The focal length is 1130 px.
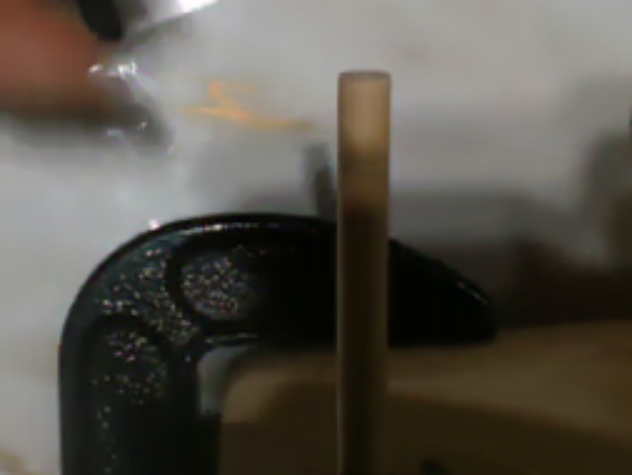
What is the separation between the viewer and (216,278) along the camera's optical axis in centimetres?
36.3

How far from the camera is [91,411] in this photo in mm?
364

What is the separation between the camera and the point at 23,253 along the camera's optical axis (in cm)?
36.7

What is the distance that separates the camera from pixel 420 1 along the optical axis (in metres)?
0.377

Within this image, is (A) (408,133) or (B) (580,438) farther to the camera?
(A) (408,133)

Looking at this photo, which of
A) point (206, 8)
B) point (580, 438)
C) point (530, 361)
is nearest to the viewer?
point (580, 438)

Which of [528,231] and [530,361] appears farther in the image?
[528,231]

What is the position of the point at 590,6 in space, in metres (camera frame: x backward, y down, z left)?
(-0.385, -0.075, -0.089)

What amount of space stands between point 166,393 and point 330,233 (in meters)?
0.075

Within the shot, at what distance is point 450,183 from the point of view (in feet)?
1.259

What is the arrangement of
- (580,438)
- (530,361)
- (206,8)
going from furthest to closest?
(206,8) → (530,361) → (580,438)

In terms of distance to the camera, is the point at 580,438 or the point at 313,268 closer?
the point at 580,438

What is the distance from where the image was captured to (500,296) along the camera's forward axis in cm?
38.9

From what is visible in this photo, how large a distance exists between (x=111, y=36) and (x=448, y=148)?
11.7cm

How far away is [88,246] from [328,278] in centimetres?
8.0

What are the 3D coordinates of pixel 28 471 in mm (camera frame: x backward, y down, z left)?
(-373, 79, 97)

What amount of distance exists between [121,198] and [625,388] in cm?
16.5

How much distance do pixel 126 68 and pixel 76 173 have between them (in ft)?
0.125

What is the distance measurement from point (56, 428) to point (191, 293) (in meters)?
0.066

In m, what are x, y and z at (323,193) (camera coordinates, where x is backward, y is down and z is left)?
(-0.378, -0.015, -0.002)

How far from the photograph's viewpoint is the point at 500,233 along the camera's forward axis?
1.271 ft

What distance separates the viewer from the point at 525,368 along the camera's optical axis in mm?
341

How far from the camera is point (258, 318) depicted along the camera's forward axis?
0.365 meters
